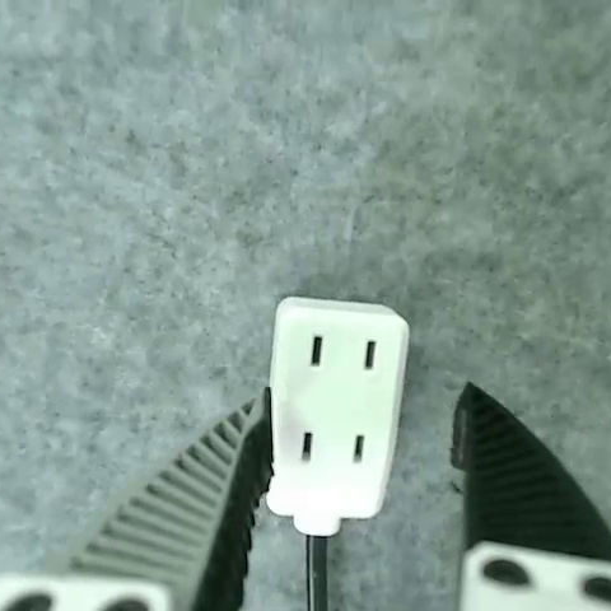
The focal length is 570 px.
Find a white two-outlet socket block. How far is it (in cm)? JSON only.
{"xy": [340, 350], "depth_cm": 12.6}
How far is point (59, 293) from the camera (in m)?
0.137
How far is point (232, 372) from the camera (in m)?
0.145
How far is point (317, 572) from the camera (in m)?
0.155
